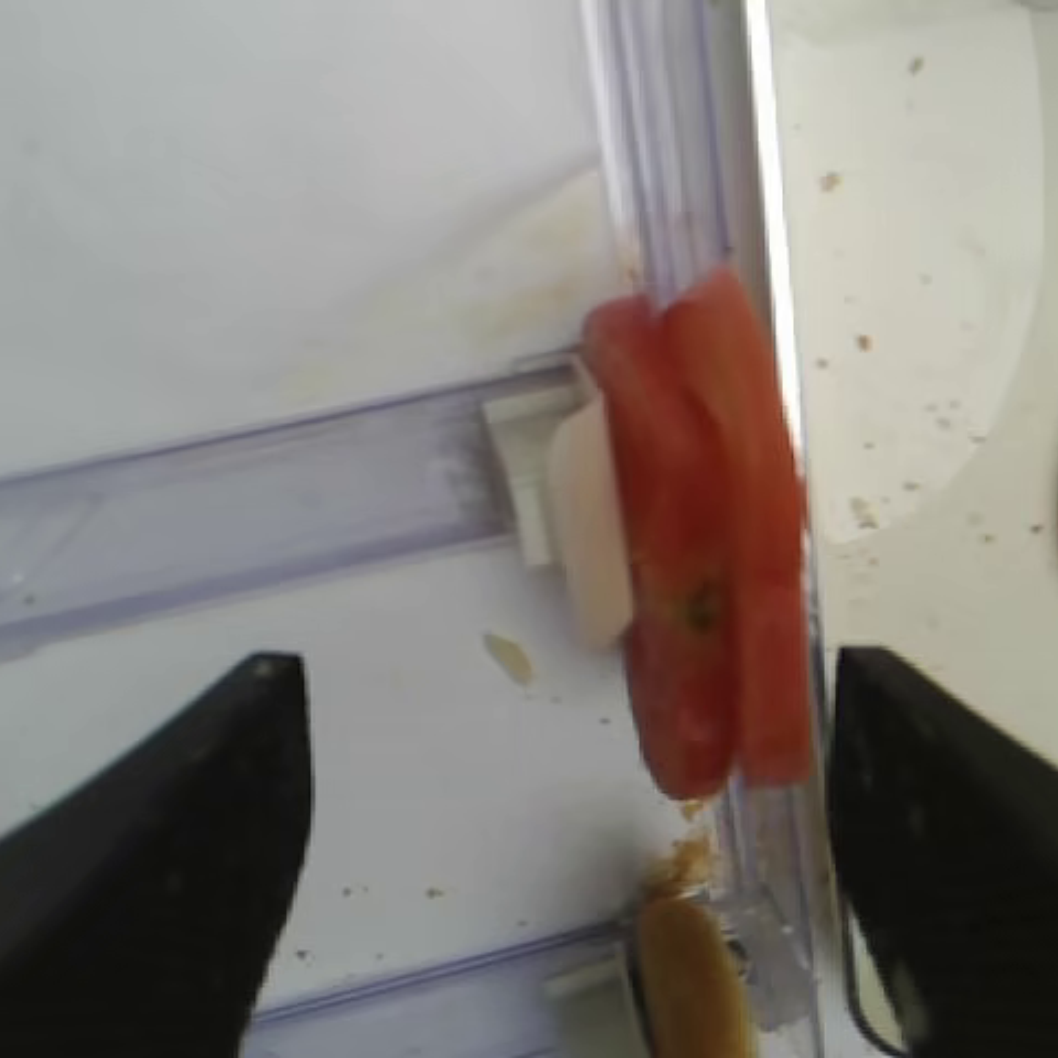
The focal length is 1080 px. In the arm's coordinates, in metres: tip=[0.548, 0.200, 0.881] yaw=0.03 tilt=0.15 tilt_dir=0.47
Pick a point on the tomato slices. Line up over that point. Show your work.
Tomato slices: pixel (706, 532)
Going straight down, the gripper lands at: (516, 536)
Offset right in the image ≈ 0.028 m
Offset up in the image ≈ 0.004 m
Image right, in the arm's axes = (cos(yaw), sin(yaw)) = (cos(0.03), sin(0.03)) = (1.000, 0.030)
Image up, in the arm's axes = (-sin(yaw), cos(yaw)) = (-0.030, 1.000)
Move = offset right × image right + offset up × image up = 0.028 × (1.000, 0.030) + 0.004 × (-0.030, 1.000) = (0.028, 0.005) m
Goal = tip + move = (0.548, 0.200) + (0.028, 0.005) = (0.576, 0.205) m
Length of the move = √(0.028² + 0.005²) = 0.028 m
Lined up before moving (within 0.02 m)? 0.028 ≥ 0.02, so no
